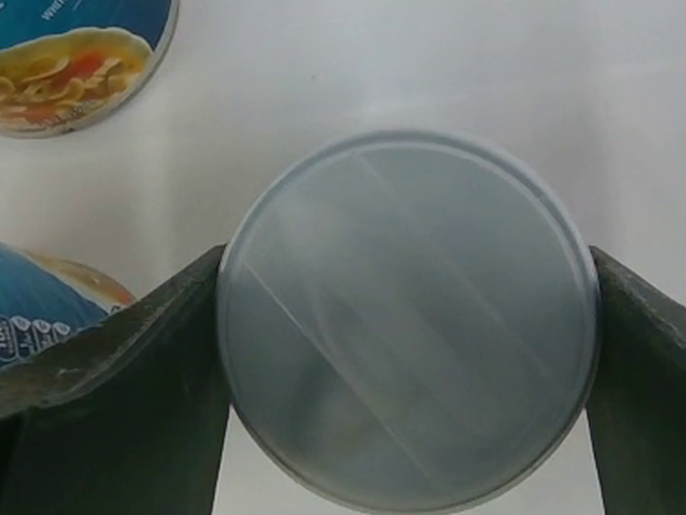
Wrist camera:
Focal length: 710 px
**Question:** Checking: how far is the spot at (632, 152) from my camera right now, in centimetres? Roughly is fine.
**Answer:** 18 centimetres.

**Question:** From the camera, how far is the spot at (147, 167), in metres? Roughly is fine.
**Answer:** 0.21 metres.

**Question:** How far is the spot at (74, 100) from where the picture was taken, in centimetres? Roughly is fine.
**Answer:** 20 centimetres.

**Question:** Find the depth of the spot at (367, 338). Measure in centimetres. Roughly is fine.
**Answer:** 11 centimetres.

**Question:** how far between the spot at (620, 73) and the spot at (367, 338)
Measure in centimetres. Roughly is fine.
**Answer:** 12 centimetres.

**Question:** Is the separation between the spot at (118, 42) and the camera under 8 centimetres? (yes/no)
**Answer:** No.

